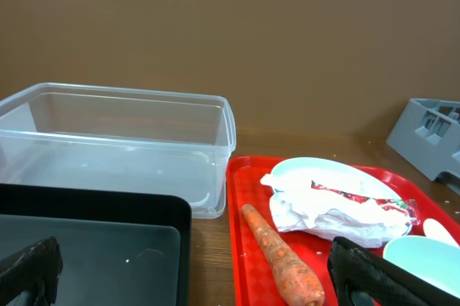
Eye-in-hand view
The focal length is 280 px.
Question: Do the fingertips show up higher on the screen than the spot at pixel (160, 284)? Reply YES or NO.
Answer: YES

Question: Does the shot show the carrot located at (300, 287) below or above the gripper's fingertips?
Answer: below

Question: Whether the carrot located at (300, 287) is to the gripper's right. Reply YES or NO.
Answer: YES

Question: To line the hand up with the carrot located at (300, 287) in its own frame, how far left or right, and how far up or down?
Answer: 9.1 centimeters to the right / 13.8 centimeters down

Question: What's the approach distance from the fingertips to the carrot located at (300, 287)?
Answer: 9.3 centimeters

